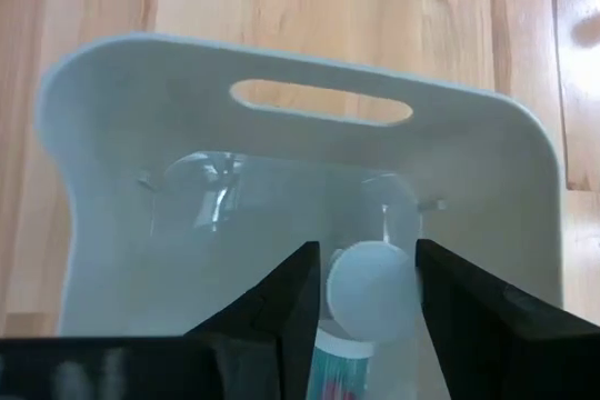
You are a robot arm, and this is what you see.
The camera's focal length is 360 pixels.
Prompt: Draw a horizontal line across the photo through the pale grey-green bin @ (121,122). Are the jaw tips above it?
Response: no

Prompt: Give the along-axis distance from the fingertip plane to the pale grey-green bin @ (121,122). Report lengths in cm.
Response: 0.8 centimetres

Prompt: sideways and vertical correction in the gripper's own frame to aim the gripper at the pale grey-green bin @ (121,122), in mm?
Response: 74 millimetres left, 40 millimetres up

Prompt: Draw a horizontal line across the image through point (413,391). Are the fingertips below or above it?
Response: above

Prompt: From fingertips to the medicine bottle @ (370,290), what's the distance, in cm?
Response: 1.3 centimetres

